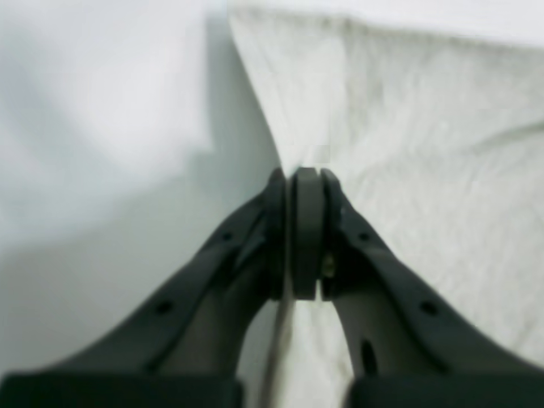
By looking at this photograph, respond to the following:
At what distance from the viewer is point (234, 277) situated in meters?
0.082

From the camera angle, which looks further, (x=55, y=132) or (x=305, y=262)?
(x=55, y=132)

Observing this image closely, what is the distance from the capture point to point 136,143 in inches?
4.97

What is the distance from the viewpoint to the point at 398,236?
0.428 feet

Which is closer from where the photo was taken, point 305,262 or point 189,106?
point 305,262

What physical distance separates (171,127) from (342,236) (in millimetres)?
82

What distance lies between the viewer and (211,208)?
123 millimetres

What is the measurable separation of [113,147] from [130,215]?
0.028 meters

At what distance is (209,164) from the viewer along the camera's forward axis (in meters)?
0.125

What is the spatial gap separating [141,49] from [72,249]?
0.084 meters

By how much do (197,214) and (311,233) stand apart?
50mm

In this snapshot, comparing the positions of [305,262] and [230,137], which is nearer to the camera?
[305,262]

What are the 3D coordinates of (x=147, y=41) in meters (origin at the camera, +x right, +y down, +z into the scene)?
(-0.051, -0.067, 0.132)

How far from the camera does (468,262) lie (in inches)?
5.23

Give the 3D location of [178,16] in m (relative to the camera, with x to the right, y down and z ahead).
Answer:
(-0.039, -0.079, 0.134)

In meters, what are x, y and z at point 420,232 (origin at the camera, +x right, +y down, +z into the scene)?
(0.066, 0.013, 0.132)

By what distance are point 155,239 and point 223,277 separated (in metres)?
0.054

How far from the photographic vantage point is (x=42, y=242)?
121mm

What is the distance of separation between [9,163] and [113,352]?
109 mm

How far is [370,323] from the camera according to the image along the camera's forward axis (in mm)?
74

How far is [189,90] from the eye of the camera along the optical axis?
130mm
